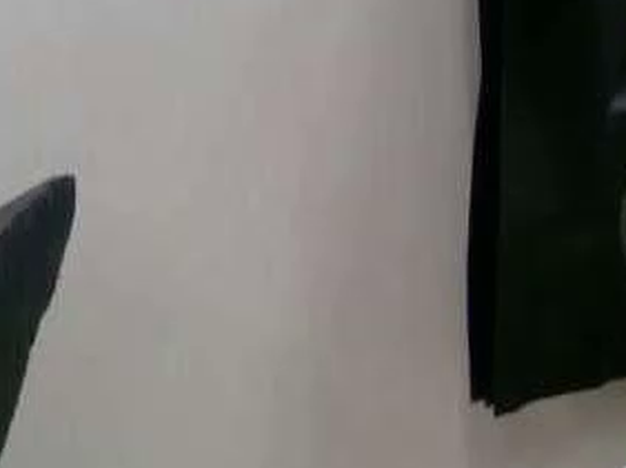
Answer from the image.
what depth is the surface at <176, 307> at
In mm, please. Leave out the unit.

533

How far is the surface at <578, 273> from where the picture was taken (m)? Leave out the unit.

0.453

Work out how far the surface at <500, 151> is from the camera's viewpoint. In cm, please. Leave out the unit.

42.6

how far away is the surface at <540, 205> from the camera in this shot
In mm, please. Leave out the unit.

438

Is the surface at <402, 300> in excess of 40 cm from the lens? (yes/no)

yes

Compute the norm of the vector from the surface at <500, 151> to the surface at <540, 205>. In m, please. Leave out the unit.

0.037

